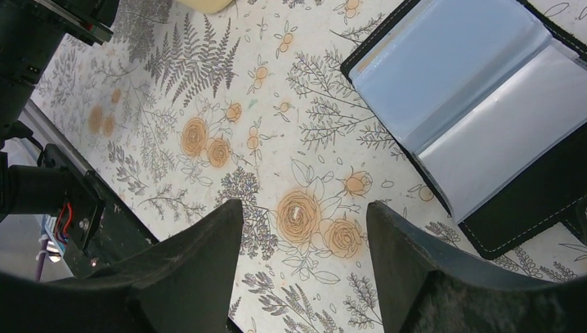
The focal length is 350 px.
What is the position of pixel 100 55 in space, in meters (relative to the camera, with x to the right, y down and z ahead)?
(-0.263, -0.152, 0.489)

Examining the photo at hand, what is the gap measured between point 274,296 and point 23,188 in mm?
356

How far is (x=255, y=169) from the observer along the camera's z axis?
11.68 inches

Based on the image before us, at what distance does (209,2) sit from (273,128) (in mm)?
141

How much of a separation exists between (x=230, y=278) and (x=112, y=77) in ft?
1.399

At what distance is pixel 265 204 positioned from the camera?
11.30 inches

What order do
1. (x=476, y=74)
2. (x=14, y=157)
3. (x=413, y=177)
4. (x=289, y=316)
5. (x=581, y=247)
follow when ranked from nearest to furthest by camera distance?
1. (x=581, y=247)
2. (x=476, y=74)
3. (x=413, y=177)
4. (x=289, y=316)
5. (x=14, y=157)

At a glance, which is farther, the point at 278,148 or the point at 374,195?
the point at 278,148

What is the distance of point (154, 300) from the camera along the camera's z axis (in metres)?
0.066

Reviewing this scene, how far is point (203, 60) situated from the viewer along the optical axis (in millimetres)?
353

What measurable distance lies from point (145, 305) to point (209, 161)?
0.277 m

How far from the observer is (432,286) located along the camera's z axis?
0.070m

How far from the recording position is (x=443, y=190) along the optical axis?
0.637 ft

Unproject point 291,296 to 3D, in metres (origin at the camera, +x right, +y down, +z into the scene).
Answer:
(-0.001, 0.096, 0.262)

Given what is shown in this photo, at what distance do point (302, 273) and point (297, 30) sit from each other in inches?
7.49

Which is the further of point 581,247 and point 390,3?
point 390,3

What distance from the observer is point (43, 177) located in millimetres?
450

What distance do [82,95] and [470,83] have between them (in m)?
0.512

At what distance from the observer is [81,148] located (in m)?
0.494

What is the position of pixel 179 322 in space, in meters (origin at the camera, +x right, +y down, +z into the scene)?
(-0.025, 0.034, 0.079)

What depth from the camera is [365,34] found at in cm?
24.8

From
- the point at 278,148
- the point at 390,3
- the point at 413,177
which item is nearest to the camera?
the point at 413,177

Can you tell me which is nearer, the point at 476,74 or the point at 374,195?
the point at 476,74
